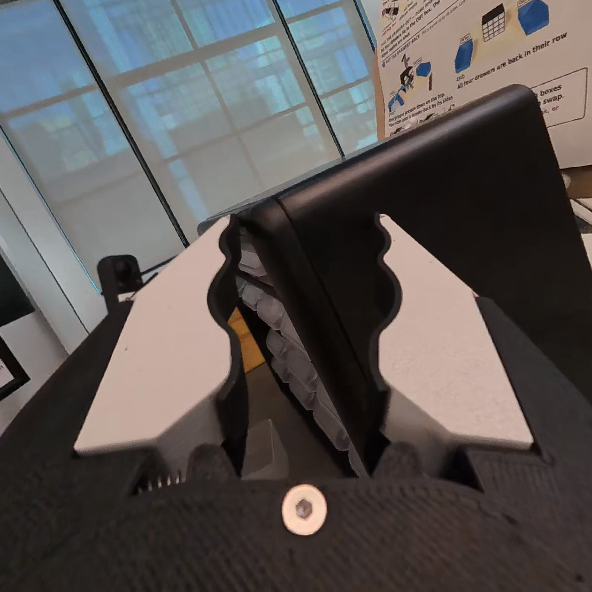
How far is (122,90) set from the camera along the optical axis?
105.60 inches

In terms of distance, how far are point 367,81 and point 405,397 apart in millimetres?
3736

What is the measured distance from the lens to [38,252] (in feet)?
8.780

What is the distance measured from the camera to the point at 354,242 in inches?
5.93

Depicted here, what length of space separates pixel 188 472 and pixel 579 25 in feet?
1.096

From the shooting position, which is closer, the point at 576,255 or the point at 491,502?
the point at 491,502

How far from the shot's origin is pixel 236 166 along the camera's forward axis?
3009mm

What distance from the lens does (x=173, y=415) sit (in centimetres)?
7.0

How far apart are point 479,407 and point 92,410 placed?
0.225 feet

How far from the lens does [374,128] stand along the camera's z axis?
3262 mm

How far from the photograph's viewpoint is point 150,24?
264.2 cm

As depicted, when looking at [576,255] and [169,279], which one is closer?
[169,279]

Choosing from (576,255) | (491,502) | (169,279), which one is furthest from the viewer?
(576,255)

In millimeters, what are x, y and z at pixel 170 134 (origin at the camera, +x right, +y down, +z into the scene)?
(-978, -1280, 2827)

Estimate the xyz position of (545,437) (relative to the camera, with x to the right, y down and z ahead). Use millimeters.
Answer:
(41, 22, 65)

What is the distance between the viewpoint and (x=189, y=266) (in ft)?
0.339

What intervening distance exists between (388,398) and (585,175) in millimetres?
273
